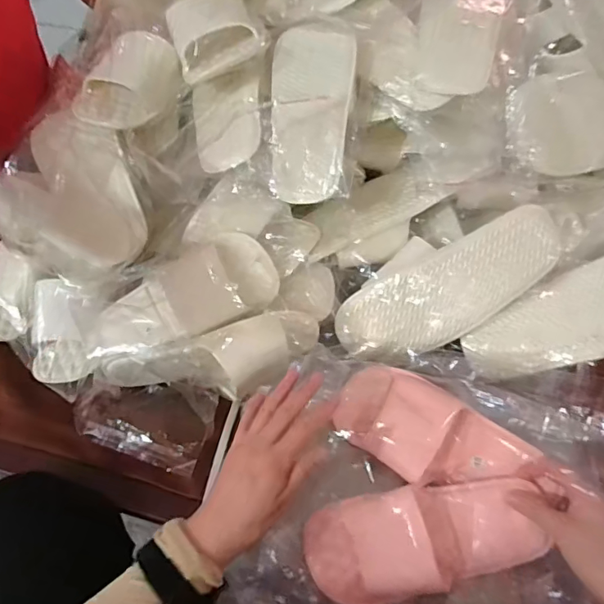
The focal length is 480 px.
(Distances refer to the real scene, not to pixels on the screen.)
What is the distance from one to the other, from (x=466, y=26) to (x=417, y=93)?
0.328 ft

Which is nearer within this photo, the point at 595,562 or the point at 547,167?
the point at 595,562

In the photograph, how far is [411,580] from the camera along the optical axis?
1.399ft

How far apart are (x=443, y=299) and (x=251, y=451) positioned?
28.1cm

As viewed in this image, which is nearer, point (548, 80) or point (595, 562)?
point (595, 562)

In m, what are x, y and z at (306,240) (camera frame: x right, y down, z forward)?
(0.005, -0.069, 0.567)

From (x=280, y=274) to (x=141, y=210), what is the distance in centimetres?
17.9

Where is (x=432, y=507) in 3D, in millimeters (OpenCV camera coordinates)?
(131, 210, 482)

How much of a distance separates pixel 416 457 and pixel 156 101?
508 mm

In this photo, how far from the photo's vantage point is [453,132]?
558 mm

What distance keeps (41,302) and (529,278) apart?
58.0 centimetres

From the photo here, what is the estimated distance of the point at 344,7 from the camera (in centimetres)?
61.3

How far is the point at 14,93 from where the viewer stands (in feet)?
2.100

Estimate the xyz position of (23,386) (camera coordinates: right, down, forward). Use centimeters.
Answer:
(-33.9, 10.5, 57.6)

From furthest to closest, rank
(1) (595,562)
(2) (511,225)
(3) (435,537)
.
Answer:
(2) (511,225) → (3) (435,537) → (1) (595,562)

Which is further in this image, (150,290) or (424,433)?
(150,290)

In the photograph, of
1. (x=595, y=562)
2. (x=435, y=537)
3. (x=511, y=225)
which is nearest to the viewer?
(x=595, y=562)

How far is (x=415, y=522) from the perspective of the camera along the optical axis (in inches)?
17.14

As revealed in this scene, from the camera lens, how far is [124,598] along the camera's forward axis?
356mm

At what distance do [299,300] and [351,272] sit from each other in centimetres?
7.5

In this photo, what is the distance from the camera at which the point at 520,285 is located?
0.566 m

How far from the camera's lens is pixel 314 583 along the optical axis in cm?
46.9

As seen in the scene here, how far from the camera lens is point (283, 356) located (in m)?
0.519
